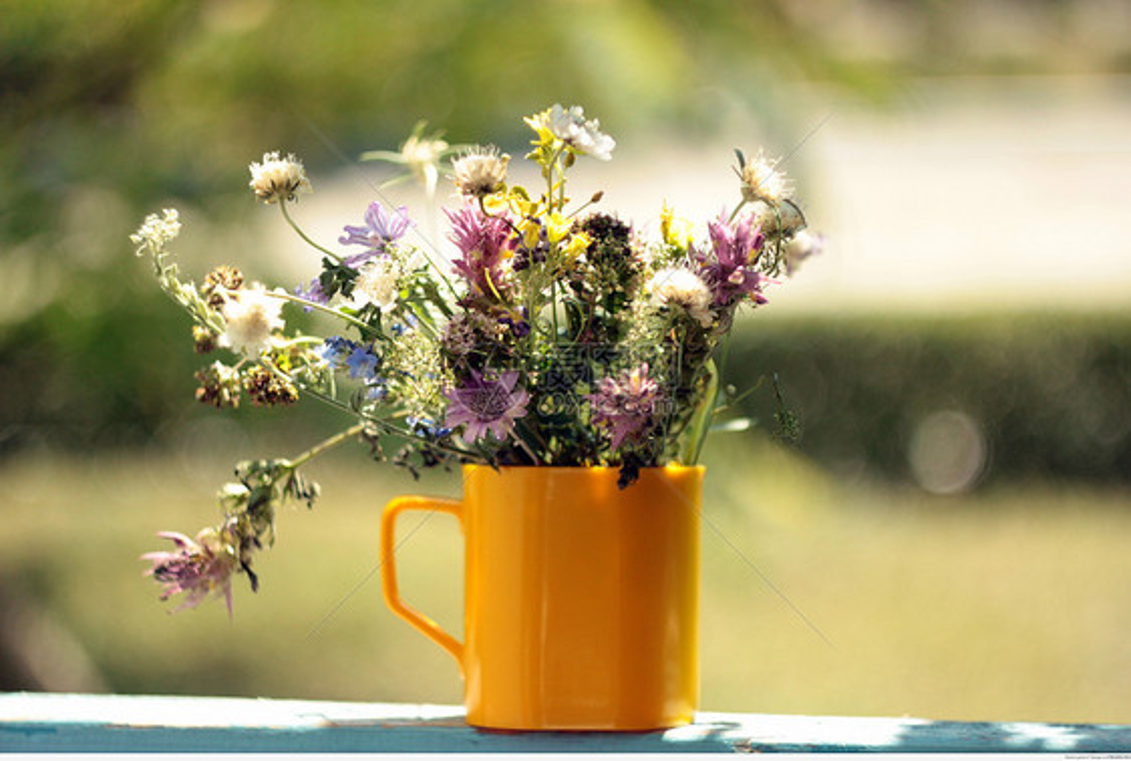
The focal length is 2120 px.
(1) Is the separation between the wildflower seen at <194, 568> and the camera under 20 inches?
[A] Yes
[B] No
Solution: [B]
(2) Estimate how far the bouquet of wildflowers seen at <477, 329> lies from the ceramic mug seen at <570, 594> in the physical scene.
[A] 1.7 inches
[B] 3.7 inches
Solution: [B]
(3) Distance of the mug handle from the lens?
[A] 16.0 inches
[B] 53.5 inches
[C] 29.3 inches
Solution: [C]
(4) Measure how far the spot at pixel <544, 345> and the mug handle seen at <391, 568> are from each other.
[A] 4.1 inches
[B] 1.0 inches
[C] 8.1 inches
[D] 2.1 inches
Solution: [A]
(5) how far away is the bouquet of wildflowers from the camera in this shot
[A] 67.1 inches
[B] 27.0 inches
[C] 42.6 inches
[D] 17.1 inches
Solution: [B]
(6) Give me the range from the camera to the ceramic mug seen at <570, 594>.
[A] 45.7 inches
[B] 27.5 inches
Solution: [B]
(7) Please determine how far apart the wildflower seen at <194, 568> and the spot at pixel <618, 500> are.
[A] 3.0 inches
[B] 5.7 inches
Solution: [B]
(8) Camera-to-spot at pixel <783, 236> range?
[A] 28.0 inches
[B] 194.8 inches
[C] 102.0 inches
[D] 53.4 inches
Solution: [A]
